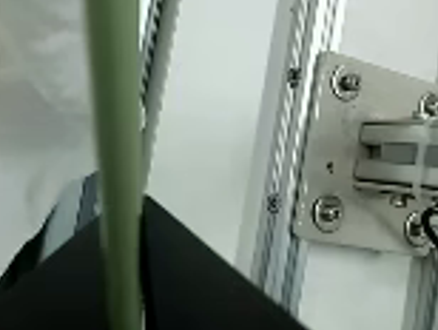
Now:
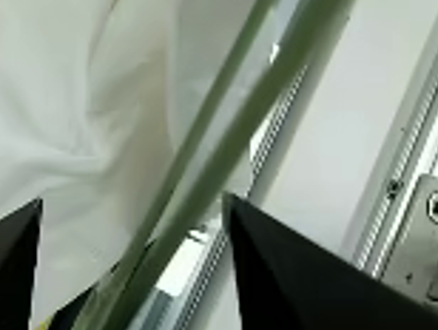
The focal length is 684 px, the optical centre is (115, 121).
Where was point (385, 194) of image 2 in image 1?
[287, 85]
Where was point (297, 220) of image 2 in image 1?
[197, 143]
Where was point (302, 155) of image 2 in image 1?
[184, 72]
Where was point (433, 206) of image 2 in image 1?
[338, 82]
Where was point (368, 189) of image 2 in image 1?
[267, 84]
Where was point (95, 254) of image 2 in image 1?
out of view
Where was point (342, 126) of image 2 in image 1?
[221, 27]
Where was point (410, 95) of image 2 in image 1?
out of view
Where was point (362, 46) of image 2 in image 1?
out of view
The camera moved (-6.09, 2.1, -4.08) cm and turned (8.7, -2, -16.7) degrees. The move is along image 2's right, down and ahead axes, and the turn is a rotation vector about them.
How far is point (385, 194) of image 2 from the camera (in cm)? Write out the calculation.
Same point in image 1: (287, 85)
Lens distortion: small
Corrected for the turn = (287, 85) rotated by (-8.7, 2, 16.7) degrees = (302, 243)
Disparity in x = 302 − 385 = -83 px
Pixels from centre = 302 − 115 = 187 px
Depth = (focal length × move right − pixels from centre × move ahead) ÷ disparity = (684 × (-6.09) − 187 × (-4.08)) ÷ (-83) = (-4165.56 − (-762.96)) ÷ (-83) = -3402.6 ÷ (-83) = 41.0 cm
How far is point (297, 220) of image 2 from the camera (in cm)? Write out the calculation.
Same point in image 1: (197, 143)
Lens distortion: small
Corrected for the turn = (197, 143) rotated by (-8.7, 2, 16.7) degrees = (198, 274)
Disparity in x = 198 − 297 = -99 px
Pixels from centre = 198 − 115 = 83 px
Depth = (focal length × move right − pixels from centre × move ahead) ÷ disparity = (684 × (-6.09) − 83 × (-4.08)) ÷ (-99) = (-4165.56 − (-338.64)) ÷ (-99) = -3826.92 ÷ (-99) = 38.7 cm
